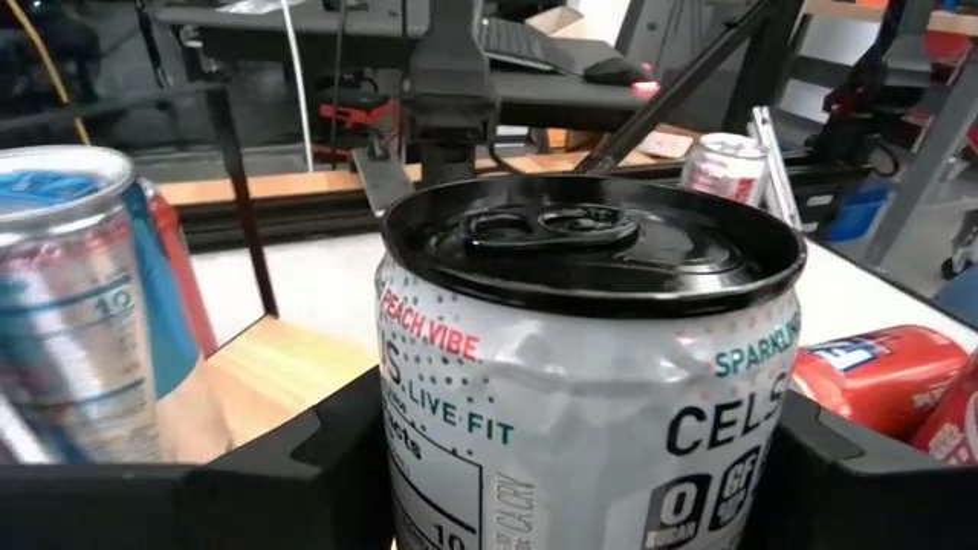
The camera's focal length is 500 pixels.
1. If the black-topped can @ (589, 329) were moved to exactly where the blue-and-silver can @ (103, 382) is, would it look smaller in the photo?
yes
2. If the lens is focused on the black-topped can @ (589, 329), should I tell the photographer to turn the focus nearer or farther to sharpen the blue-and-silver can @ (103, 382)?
farther
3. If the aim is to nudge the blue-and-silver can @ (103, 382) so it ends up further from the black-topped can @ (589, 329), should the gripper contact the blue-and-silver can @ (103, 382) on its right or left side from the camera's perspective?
right
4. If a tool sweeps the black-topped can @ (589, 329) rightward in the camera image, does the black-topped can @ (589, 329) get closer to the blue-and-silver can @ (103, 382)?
no
